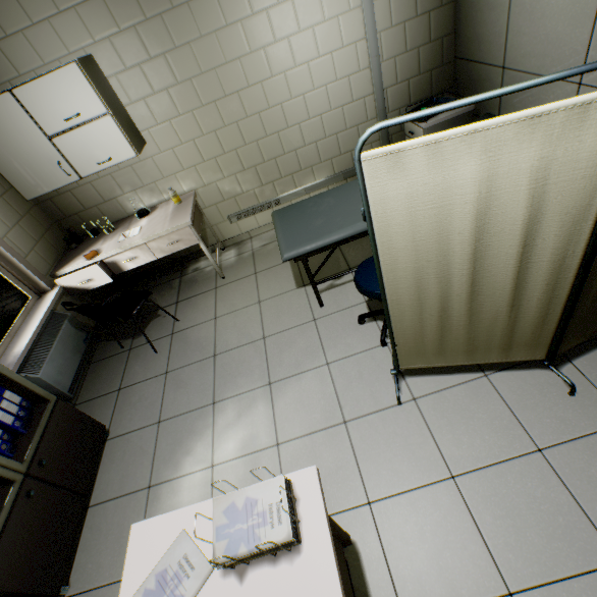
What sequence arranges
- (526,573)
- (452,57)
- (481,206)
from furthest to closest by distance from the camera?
(452,57) → (526,573) → (481,206)

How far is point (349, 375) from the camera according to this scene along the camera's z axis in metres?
2.52

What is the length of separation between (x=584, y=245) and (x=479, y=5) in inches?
108

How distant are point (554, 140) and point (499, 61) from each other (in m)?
2.44

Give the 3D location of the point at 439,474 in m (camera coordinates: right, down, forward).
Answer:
(0.82, 1.02, 1.91)

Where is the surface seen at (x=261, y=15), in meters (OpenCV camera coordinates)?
(-0.33, -2.55, 2.88)

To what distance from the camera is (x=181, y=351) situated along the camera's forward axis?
10.7 feet

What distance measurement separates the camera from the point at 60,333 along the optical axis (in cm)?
321

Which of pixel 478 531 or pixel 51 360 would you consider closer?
pixel 478 531

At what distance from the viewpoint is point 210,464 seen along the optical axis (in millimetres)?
2383

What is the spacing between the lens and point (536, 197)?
125 cm

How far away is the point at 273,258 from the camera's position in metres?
3.88

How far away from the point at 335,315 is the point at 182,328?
168 centimetres

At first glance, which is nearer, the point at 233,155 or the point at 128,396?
the point at 128,396

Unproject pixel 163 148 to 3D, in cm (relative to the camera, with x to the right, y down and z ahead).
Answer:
(-144, -161, 347)

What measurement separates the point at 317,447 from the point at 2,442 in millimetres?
2045

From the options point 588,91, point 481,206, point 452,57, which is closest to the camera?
point 481,206

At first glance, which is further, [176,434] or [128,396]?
[128,396]

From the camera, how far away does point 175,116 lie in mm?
3292

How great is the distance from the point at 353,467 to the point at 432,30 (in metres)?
4.01

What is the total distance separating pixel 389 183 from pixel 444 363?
137 cm

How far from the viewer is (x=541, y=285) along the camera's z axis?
5.17 feet

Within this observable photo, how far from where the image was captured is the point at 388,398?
90.4 inches
